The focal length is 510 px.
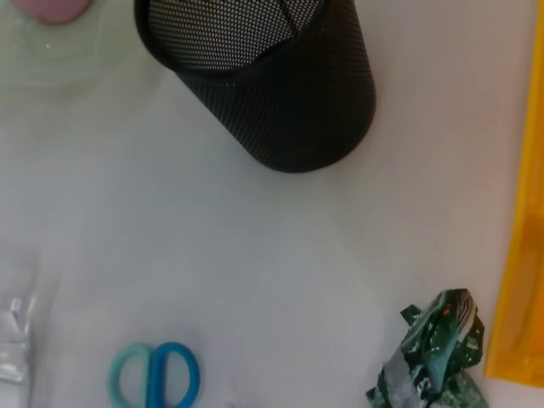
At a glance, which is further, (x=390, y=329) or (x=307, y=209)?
(x=307, y=209)

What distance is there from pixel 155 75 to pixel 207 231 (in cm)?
11.1

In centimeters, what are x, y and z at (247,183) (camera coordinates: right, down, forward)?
(-1.6, -1.2, 28.0)

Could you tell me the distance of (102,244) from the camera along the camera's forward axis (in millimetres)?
298

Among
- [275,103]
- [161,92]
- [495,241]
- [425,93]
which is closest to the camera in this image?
[275,103]

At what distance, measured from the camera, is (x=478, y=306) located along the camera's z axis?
227mm

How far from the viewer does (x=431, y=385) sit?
20.6 centimetres

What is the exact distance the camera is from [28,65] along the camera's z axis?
0.356 meters

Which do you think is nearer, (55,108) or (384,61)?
(384,61)

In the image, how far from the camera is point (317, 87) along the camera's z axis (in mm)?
209

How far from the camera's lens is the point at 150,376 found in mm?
264

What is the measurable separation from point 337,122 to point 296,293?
0.085 meters

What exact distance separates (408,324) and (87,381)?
170mm

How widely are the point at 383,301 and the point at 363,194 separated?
54 millimetres

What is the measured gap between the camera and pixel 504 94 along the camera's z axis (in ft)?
0.825

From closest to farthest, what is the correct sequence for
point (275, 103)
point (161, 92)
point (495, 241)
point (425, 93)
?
1. point (275, 103)
2. point (495, 241)
3. point (425, 93)
4. point (161, 92)

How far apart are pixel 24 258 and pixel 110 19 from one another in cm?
16.2

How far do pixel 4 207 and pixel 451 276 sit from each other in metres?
0.270

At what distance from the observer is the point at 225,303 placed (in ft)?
0.865

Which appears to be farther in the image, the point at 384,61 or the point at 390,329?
the point at 384,61

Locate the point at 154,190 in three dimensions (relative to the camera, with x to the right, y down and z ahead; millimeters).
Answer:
(-71, -8, 298)

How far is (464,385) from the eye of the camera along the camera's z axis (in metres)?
0.210

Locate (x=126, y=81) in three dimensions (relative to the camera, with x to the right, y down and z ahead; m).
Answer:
(-0.096, -0.079, 0.328)
